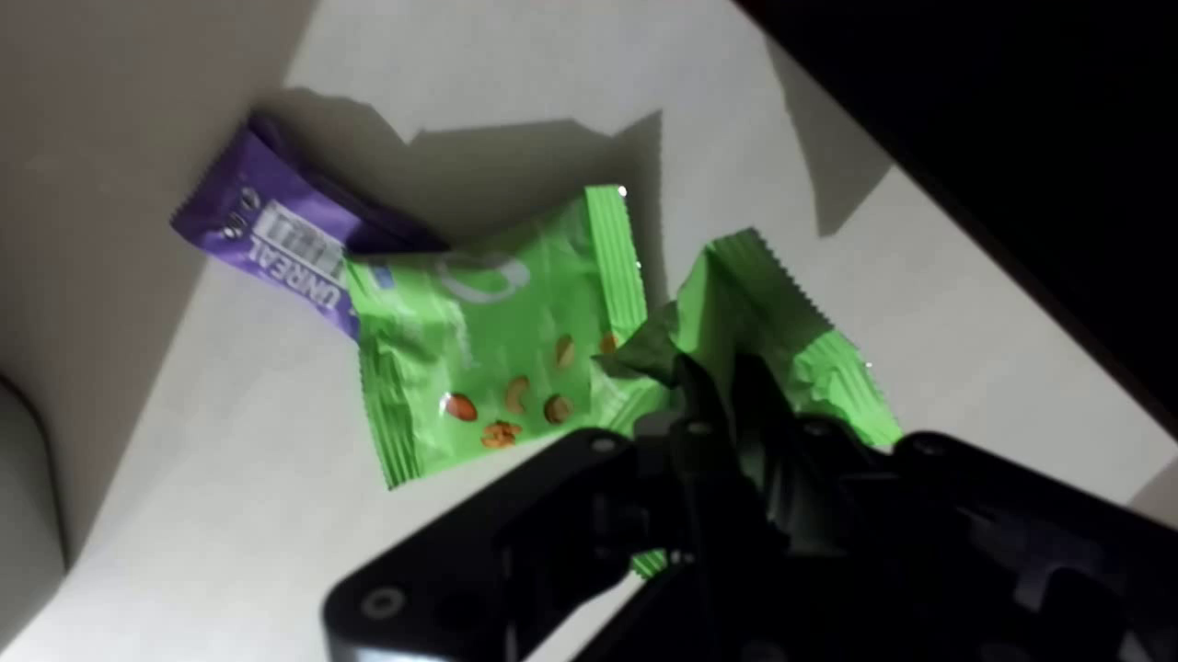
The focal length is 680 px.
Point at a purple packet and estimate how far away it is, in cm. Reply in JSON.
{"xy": [268, 217], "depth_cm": 21.2}
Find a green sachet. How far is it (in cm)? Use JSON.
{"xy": [492, 315], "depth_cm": 21.5}
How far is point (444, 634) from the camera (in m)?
0.086
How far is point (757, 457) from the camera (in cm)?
14.4
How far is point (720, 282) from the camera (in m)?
0.161
